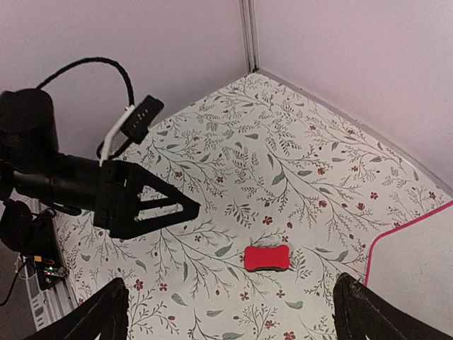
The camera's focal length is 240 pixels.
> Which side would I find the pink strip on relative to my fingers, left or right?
right
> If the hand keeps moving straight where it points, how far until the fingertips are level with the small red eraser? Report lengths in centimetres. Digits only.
19.3
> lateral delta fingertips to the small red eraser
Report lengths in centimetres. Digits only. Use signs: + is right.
4.6
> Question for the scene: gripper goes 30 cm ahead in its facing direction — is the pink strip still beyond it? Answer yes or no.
no
